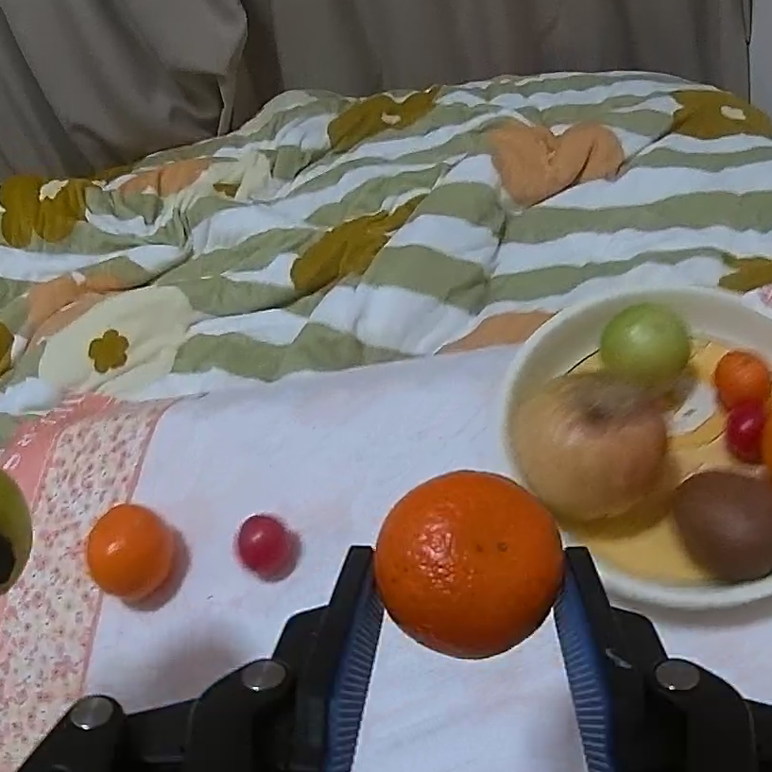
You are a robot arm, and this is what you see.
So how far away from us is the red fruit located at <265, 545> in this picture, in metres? 0.289m.
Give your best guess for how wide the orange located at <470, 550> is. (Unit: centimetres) 3.5cm.
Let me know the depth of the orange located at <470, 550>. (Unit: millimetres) 102mm.
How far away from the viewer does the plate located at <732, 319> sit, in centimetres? 32.7cm.
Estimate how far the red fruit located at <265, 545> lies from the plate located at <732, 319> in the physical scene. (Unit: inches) 11.9in.
